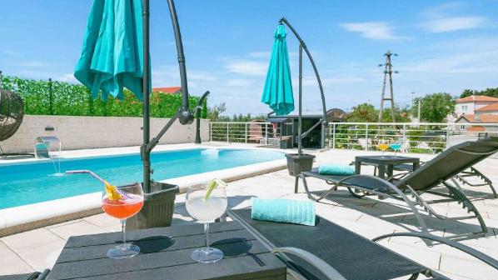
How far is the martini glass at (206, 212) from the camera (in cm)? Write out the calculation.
Edges: (204, 182), (213, 263)
True size ≈ 33.2 cm
Size in the image = √((213 − 204)² + (263 − 182)²) = 81 px
Focal length ≈ 310 px
Depth = focal length × true size / size in the image = 310 × 33.2 / 81 = 127.1 cm
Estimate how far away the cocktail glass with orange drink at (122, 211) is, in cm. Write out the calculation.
Edges: (124, 188), (119, 259)
True size ≈ 28.4 cm
Size in the image = √((124 − 119)² + (259 − 188)²) = 71 px
Depth = focal length × true size / size in the image = 310 × 28.4 / 71 = 124.0 cm
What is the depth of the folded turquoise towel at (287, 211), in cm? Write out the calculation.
Edges: (250, 206), (316, 213)
True size ≈ 42.2 cm
Size in the image = √((316 − 250)² + (213 − 206)²) = 66 px
Depth = focal length × true size / size in the image = 310 × 42.2 / 66 = 198.2 cm
